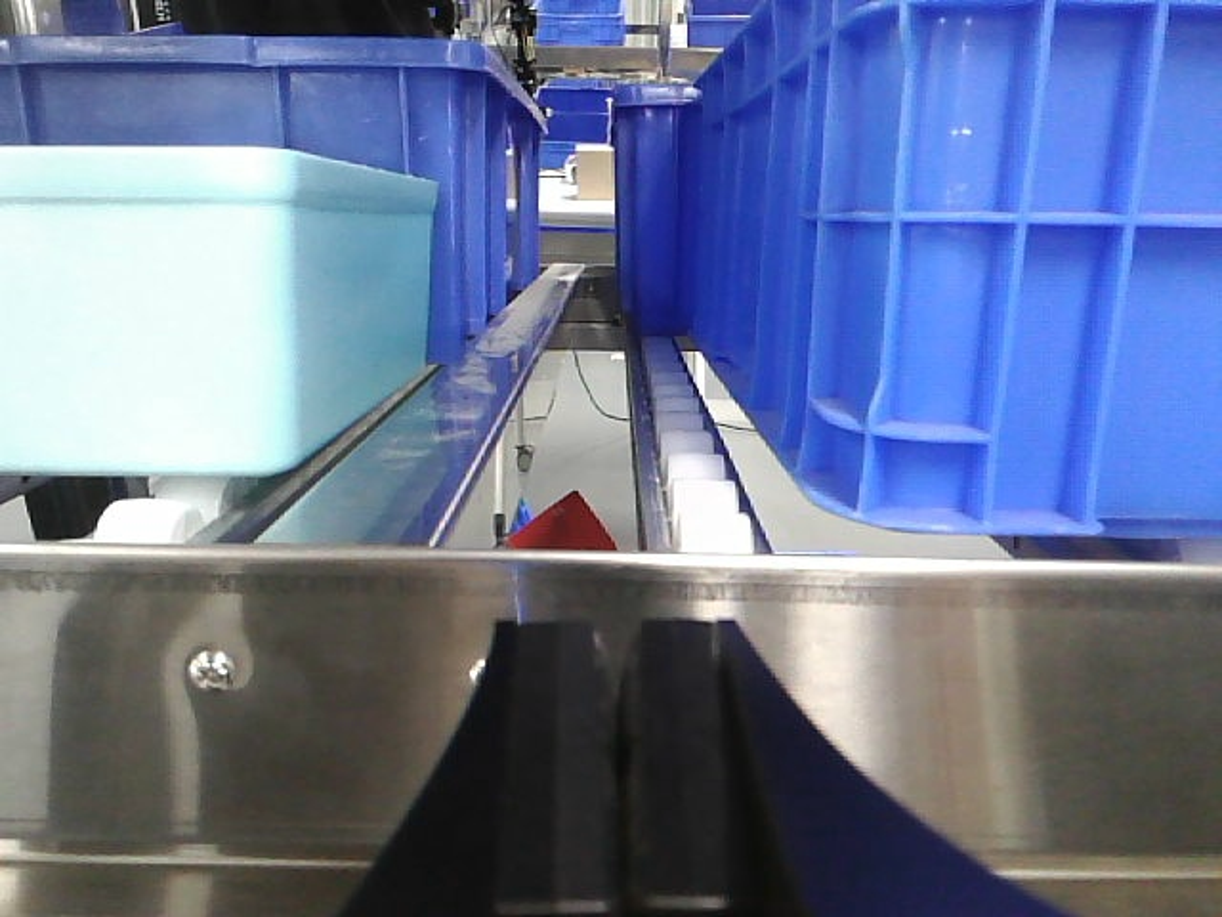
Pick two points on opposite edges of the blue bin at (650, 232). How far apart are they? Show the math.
Physical size ≈ 17.2 cm
Edge pixels: (646, 333), (656, 85)
Size in pixels = √((656 − 646)² + (333 − 85)²) = 248 px
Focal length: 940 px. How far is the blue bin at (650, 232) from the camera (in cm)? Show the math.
Distance = focal length × physical size ÷ size in pixels = 940 × 17.2 ÷ 248 = 65.2 cm
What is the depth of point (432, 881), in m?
0.07
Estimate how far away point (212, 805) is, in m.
0.20
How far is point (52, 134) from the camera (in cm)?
48.2
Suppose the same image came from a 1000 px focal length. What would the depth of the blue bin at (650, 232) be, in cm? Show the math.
Distance = focal length × physical size ÷ size in pixels = 1000 × 17.2 ÷ 248 = 69.4 cm
